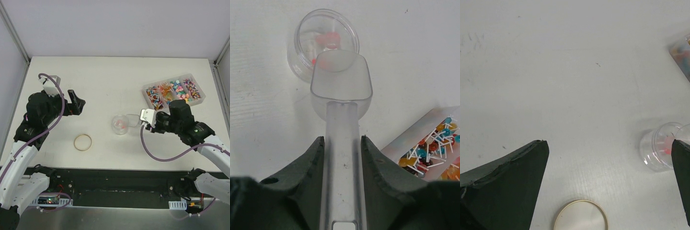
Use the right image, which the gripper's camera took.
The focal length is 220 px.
Estimate depth: point column 518, row 131. Use mm. Leave out the unit. -> 374
From this vantage point, how far off is point column 615, row 105 in mm? Leave out the unit. -> 422
Work out how far the cup located at column 657, row 146 is from the camera's viewpoint. Use mm. Leave out the unit. -> 385
I'd like the distance from the camera to point column 633, row 160. Use mm. Leave out the unit. -> 392
Point column 612, row 219 or point column 641, row 34, farther from camera? -> point column 641, row 34
I want to know how far the cup located at column 657, row 146 is from point column 633, row 160. Use mm. Leave out the unit. -> 53
Depth to point column 512, row 15, please. Use mm. Leave out the unit. -> 445
